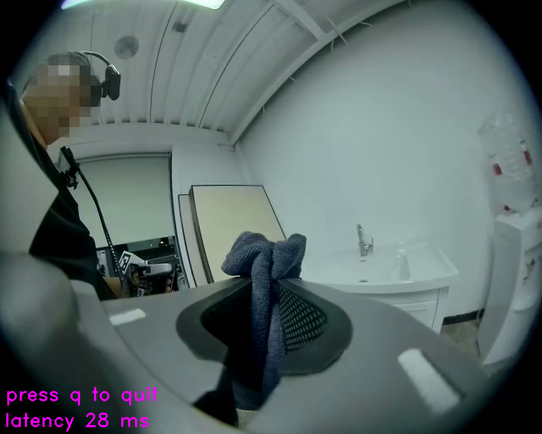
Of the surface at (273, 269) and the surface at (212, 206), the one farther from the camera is the surface at (212, 206).
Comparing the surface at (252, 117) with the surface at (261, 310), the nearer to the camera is the surface at (261, 310).
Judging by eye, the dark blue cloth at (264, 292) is nine centimetres from the camera.
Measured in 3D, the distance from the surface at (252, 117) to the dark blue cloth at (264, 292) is two hundred twelve centimetres.
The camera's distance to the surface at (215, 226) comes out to one hundred fifteen centimetres.
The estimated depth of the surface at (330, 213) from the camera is one hundred ten centimetres.
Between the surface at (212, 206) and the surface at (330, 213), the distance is one hundred fourteen centimetres.
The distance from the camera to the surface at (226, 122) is one hundred seventy-six centimetres.
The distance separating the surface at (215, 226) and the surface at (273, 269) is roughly one hundred seventeen centimetres.
